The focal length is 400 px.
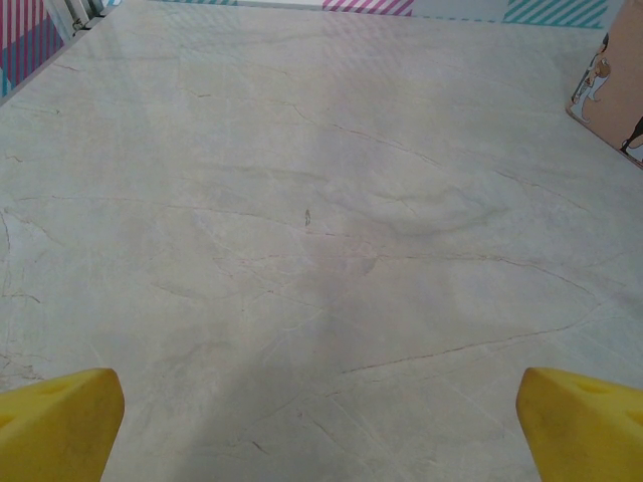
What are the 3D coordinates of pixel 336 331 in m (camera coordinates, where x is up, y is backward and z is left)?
(-0.037, -0.163, -0.008)

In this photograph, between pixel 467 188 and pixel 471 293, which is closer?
pixel 471 293

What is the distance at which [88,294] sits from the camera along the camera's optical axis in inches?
6.86

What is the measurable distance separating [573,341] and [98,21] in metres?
0.466

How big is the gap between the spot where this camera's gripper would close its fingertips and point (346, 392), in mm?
60

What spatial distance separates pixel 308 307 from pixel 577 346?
11.1 cm

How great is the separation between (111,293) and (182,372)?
5.3 cm

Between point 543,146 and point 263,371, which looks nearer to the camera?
point 263,371

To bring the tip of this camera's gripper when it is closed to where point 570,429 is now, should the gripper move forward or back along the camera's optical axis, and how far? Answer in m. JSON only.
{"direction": "back", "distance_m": 0.017}

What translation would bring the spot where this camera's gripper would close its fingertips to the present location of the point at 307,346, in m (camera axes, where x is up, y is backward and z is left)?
(-0.007, -0.066, 0.004)

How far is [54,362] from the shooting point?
155 mm

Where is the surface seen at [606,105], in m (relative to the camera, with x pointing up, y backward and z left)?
(0.082, -0.235, -0.175)

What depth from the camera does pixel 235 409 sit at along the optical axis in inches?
5.66

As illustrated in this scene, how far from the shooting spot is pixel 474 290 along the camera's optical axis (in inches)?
6.92

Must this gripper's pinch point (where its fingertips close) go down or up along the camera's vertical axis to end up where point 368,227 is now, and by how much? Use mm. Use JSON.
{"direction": "up", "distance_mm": 43}

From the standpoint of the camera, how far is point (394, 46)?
0.321m

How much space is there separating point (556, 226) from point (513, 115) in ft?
0.321

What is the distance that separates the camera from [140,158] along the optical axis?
232mm

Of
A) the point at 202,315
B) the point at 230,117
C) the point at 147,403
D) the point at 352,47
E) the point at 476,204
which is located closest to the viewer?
the point at 147,403

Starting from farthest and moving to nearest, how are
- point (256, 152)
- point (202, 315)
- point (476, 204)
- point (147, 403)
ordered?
point (256, 152) → point (476, 204) → point (202, 315) → point (147, 403)

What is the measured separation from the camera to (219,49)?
1.042ft

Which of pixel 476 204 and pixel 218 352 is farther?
pixel 476 204

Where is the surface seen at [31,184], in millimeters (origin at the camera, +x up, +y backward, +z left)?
(33, -218, 159)

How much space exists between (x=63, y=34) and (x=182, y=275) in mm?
378

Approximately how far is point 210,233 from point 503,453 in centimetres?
15.3

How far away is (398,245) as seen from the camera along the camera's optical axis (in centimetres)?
19.2

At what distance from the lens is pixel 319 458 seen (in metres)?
0.134
